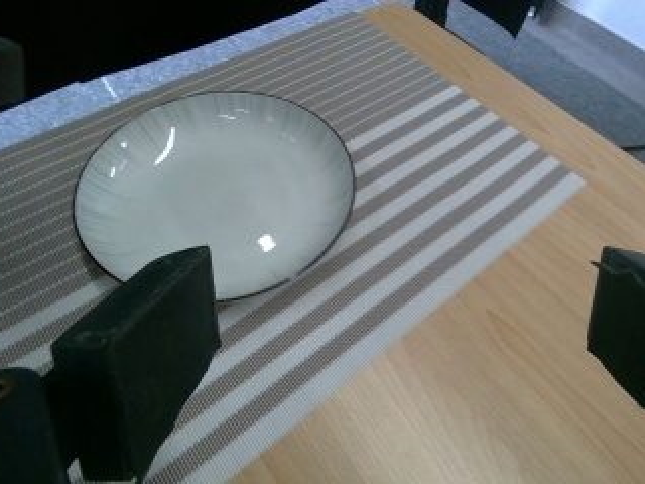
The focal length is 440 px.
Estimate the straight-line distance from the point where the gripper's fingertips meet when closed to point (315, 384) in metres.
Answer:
0.162

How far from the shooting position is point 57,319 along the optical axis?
27.6cm

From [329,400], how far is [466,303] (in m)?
0.107

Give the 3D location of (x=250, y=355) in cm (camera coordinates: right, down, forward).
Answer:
(-4.1, 6.7, 26.2)

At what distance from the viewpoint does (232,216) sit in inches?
12.41

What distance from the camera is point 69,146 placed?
35.5 centimetres

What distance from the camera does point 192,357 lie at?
85mm

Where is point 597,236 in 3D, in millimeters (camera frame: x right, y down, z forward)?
(204, -4, 306)

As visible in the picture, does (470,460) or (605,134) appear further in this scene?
(605,134)

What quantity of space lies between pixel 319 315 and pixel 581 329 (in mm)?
169

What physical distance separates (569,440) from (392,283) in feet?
0.446

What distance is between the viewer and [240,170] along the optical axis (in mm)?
334

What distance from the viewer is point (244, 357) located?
262 mm

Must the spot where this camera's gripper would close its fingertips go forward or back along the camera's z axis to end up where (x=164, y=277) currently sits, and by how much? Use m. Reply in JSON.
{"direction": "back", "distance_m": 0.032}

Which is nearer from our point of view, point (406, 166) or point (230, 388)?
point (230, 388)

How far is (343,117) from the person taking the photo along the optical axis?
37.4 cm

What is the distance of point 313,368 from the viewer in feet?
0.844

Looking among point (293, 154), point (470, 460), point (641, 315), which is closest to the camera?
point (641, 315)

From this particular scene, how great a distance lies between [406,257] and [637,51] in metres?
1.579

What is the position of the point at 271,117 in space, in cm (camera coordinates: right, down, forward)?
(-3.9, -9.6, 34.4)

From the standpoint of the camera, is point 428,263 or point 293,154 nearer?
point 428,263

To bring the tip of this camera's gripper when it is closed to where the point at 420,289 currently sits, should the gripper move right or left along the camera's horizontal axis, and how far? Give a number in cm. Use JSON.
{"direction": "right", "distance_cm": 4.5}

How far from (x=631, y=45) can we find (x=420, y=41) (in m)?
1.383

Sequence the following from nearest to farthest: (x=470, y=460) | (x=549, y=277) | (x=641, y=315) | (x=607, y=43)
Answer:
(x=641, y=315), (x=470, y=460), (x=549, y=277), (x=607, y=43)

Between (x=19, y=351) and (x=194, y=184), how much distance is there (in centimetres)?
14.6

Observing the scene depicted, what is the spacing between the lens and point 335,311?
0.907ft

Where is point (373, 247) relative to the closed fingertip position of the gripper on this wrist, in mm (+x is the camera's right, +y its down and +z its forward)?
(17, -3, 191)
